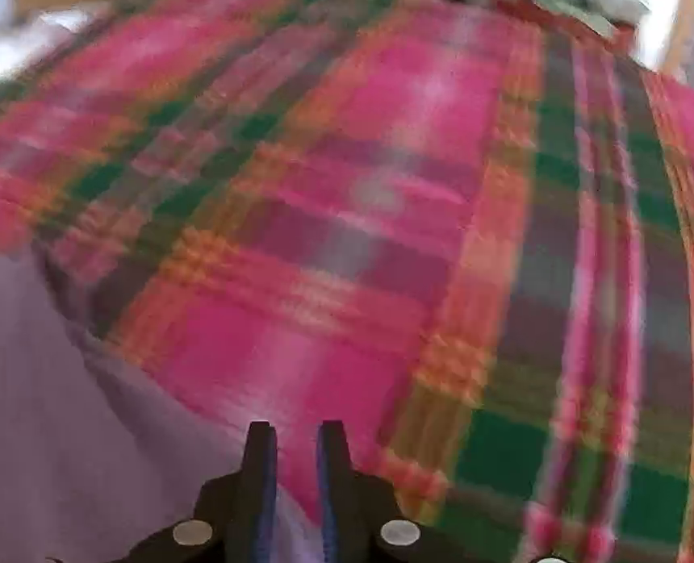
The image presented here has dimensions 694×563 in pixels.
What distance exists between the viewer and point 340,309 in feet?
0.748

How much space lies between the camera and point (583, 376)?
20.8 centimetres

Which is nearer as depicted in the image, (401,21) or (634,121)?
(634,121)

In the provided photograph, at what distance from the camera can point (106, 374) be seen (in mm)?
189

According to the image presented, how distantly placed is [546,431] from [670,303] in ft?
0.390

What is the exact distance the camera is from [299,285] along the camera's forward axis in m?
0.236

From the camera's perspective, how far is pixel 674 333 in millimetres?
224

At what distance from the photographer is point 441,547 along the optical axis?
0.234 feet

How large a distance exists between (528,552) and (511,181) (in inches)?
8.35

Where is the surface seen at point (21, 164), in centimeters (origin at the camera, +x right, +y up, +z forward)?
(-24.2, 9.2, 30.8)

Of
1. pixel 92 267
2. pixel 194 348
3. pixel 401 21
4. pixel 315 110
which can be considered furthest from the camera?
pixel 401 21

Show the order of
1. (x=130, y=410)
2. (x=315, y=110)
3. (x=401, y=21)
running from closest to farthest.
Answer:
1. (x=130, y=410)
2. (x=315, y=110)
3. (x=401, y=21)

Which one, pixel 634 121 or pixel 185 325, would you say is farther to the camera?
pixel 634 121

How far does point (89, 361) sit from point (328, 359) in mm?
105

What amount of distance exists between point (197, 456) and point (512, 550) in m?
0.125

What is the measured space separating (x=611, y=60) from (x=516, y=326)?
39.1cm

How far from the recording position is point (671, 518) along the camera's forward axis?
0.163m

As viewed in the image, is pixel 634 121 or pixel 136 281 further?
pixel 634 121

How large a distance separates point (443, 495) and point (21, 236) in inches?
10.90

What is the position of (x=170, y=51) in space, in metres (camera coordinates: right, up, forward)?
(-0.161, 0.221, 0.412)

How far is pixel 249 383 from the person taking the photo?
203 millimetres

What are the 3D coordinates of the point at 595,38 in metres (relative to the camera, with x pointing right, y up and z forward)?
(0.553, 0.532, 0.891)

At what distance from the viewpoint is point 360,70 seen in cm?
37.6
